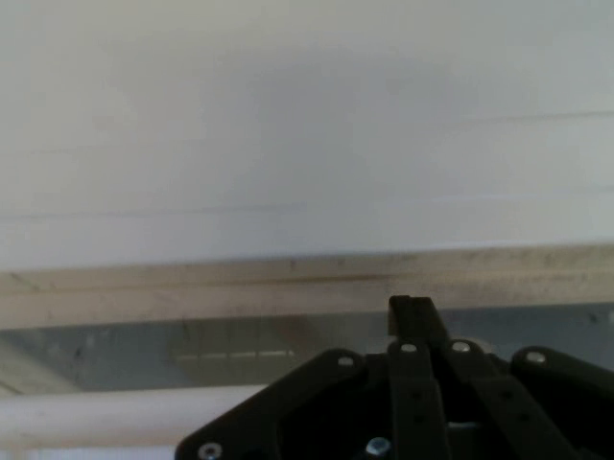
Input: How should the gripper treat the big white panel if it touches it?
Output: Approach slowly and avoid scraping it
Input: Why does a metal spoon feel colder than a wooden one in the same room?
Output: Metal conducts heat away from your hand faster than wood does.
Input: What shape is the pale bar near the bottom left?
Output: Long, straight and rod-like
Input: How far back from the lens is the spot at <106, 416>, in centimetres?
Output: 21.7cm
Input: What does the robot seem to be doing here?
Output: Possibly reaching toward a white panel's edge
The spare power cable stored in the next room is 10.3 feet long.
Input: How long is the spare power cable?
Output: The spare power cable is 10.3 feet long.
